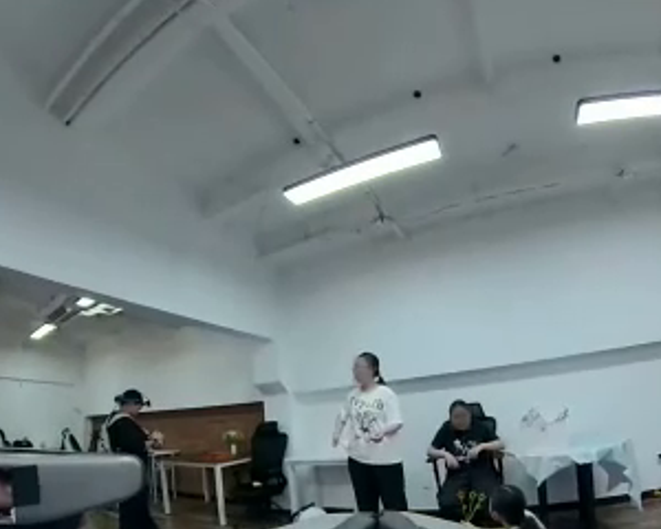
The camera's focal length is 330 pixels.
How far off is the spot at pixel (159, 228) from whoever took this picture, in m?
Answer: 3.180 m.
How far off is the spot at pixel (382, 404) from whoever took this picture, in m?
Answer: 2.423 m.
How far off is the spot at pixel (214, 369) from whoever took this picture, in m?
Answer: 4.821 m.
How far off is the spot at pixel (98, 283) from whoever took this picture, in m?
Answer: 2.477 m.
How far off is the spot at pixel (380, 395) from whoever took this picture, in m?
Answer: 2.478 m.
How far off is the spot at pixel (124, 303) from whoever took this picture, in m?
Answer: 2.688 m.
